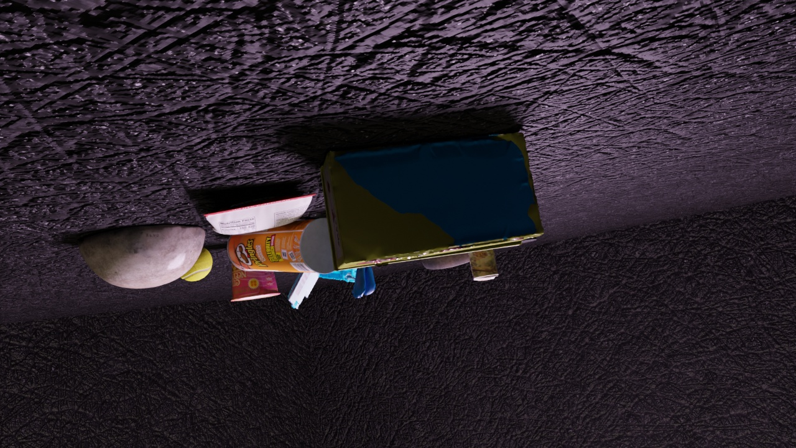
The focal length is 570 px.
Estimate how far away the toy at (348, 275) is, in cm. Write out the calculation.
Endpoints: (306, 229), (370, 294)
Physical span ≈ 15.5 cm
Apparent span = √((370 - 306)² + (294 - 229)²) = 91 px
Depth = focal length × physical span / apparent span = 570 × 15.5 / 91 = 97.1 cm
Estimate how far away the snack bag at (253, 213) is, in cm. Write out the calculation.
Endpoints: (204, 215), (315, 195)
Physical span ≈ 14.6 cm
Apparent span = √((315 - 204)² + (215 - 195)²) = 113 px
Depth = focal length × physical span / apparent span = 570 × 14.6 / 113 = 73.6 cm
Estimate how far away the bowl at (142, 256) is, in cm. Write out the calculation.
Endpoints: (79, 250), (204, 243)
Physical span ≈ 19.0 cm
Apparent span = √((204 - 79)² + (250 - 243)²) = 125 px
Depth = focal length × physical span / apparent span = 570 × 19.0 / 125 = 86.6 cm
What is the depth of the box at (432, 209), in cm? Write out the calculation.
Endpoints: (327, 212), (534, 186)
Physical span ≈ 22.4 cm
Apparent span = √((534 - 327)² + (212 - 186)²) = 209 px
Depth = focal length × physical span / apparent span = 570 × 22.4 / 209 = 61.1 cm
